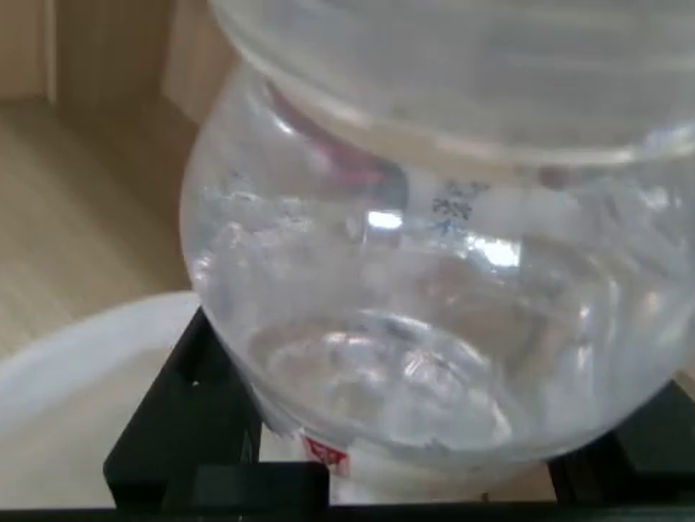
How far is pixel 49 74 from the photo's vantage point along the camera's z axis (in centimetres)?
44.0

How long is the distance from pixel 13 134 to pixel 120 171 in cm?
10.2

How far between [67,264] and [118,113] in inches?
8.51

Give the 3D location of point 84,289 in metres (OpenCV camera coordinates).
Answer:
(-0.208, 0.022, 0.368)

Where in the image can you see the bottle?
[462, 290]

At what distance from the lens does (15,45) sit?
406mm

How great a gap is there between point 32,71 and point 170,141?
0.14m

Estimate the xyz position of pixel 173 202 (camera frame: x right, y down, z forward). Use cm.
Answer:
(-17.6, -6.0, 47.2)

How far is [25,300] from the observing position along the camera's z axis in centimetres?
34.3

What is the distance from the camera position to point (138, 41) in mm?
474

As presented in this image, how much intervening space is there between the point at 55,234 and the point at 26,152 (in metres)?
0.11

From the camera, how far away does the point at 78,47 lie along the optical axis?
43.9 cm

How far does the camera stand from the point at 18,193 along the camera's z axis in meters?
0.40

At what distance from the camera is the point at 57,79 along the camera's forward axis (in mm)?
447

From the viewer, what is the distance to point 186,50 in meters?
0.47
